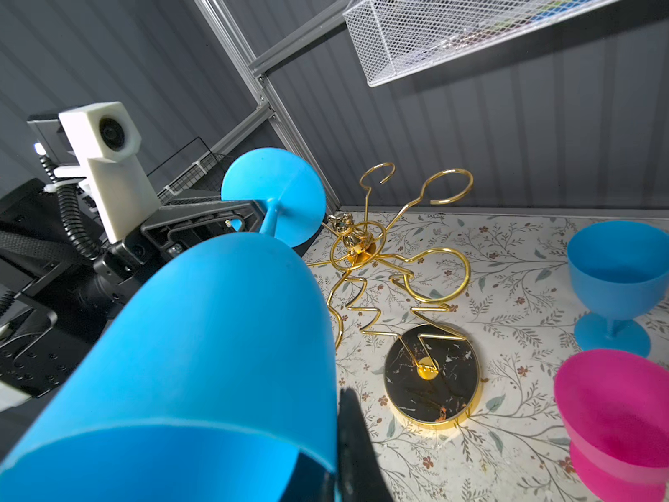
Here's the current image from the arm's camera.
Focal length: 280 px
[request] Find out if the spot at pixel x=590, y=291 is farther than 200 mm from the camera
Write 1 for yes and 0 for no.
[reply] 1
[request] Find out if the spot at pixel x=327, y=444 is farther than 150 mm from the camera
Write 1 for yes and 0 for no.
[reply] 0
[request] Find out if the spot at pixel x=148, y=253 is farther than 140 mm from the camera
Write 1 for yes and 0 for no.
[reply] 1
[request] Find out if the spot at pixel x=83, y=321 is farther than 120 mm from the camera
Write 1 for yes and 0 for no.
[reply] 1
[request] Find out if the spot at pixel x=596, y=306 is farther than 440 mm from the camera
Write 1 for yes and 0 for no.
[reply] 0
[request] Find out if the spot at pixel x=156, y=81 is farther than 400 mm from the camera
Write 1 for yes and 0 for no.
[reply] 1
